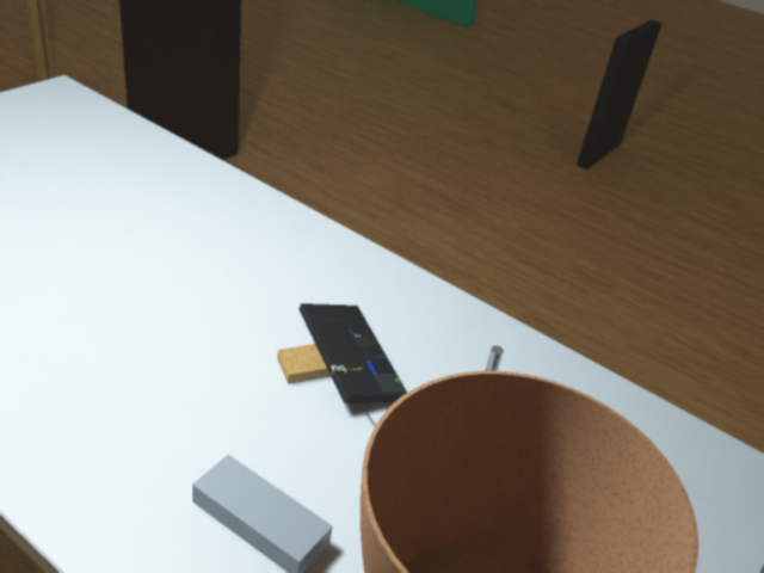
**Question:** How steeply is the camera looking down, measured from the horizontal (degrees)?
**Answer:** 37

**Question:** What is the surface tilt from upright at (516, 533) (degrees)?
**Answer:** 14

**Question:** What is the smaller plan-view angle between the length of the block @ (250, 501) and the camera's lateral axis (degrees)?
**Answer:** 35

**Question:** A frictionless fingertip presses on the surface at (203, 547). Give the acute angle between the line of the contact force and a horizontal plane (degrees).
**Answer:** 90

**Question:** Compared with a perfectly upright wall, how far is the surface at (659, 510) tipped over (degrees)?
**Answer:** 6

